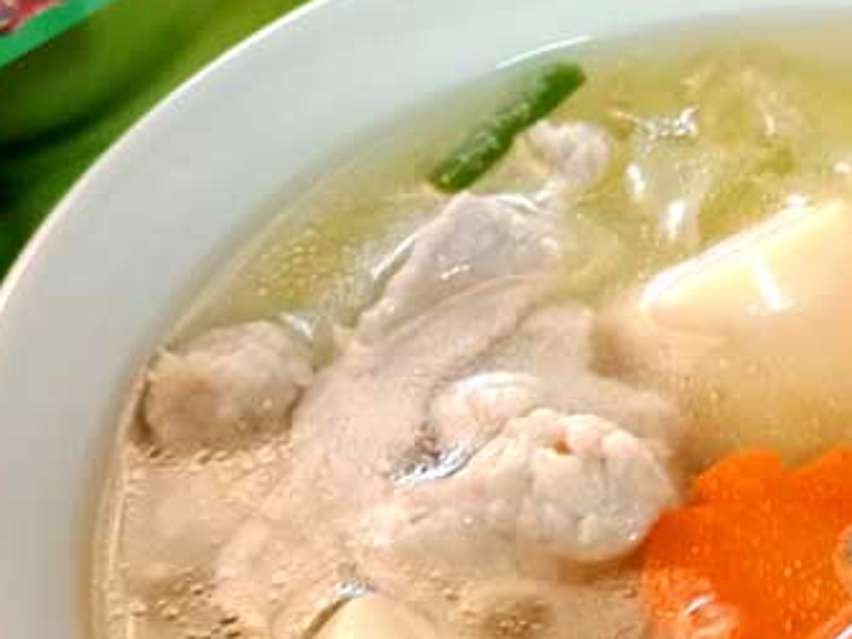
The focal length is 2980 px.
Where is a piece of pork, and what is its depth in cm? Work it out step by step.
Location: (532, 497)
Edges: (372, 530), (670, 472)
Size in pixels = √((670 − 372)² + (530 − 472)²) = 304 px
Actual size ≈ 3.6 cm
Depth = focal length × actual size ÷ size in pixels = 2980 × 3.6 ÷ 304 = 35.3 cm
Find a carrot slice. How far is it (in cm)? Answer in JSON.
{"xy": [769, 551], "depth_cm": 35.6}
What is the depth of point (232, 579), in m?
0.365
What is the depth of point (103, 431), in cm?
36.7
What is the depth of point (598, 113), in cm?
42.1
